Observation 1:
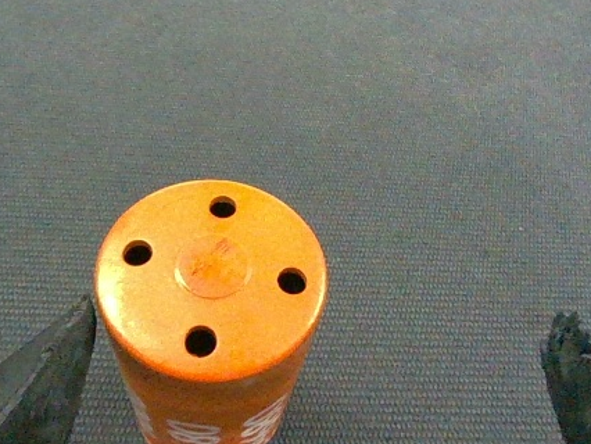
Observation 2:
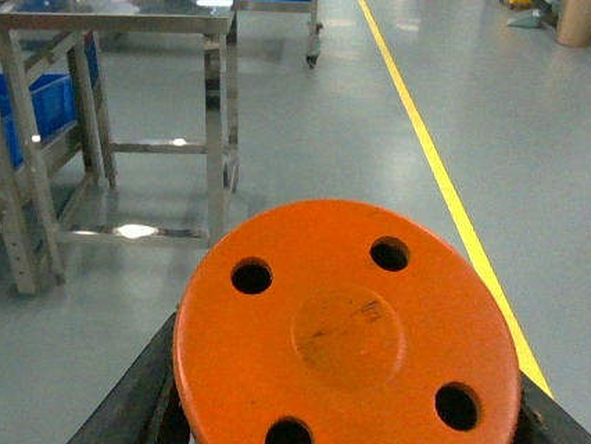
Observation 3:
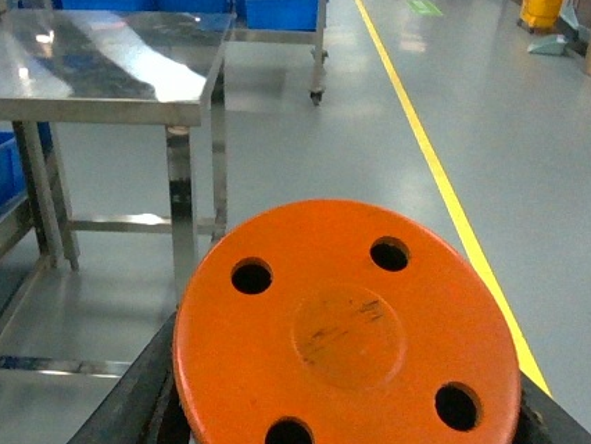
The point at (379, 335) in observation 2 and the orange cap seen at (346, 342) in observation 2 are 0.4 cm apart.
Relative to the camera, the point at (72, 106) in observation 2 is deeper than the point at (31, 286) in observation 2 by 52.5 cm.
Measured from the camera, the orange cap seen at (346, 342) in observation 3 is 7.0 cm away.
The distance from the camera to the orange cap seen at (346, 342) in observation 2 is 7.0 cm.
